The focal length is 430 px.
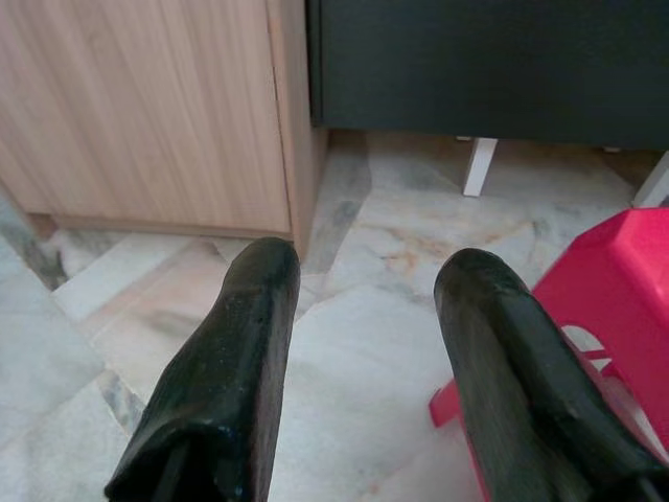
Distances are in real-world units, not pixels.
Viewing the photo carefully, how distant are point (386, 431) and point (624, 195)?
2.803 ft

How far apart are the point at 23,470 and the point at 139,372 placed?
7.67 inches

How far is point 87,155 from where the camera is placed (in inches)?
28.74

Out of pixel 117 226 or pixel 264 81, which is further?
pixel 117 226

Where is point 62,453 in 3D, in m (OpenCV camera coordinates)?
(-0.421, 0.300, 0.640)

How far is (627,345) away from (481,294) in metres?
0.290

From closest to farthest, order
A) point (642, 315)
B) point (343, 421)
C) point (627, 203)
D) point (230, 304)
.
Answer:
point (230, 304) → point (642, 315) → point (343, 421) → point (627, 203)

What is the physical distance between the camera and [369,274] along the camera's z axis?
872 mm

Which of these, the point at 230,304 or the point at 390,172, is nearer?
the point at 230,304

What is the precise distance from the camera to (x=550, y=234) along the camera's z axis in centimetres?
95.9

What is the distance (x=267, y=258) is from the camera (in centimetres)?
8.8

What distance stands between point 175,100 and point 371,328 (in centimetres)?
50.3

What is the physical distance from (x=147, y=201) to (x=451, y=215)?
65.2 centimetres

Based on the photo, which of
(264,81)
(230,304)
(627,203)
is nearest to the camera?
(230,304)

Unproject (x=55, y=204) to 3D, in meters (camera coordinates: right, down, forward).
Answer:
(-0.561, -0.099, 0.830)

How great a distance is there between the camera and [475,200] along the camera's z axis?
1032mm

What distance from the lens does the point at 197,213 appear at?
2.653 feet

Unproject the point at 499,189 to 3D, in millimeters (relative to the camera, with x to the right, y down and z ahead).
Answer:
(397, -161, 1061)

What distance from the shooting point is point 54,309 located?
80.5 centimetres

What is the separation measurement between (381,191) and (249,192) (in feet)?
1.290

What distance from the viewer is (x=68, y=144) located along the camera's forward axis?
0.717m

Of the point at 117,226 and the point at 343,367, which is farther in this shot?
the point at 117,226

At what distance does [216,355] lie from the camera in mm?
61
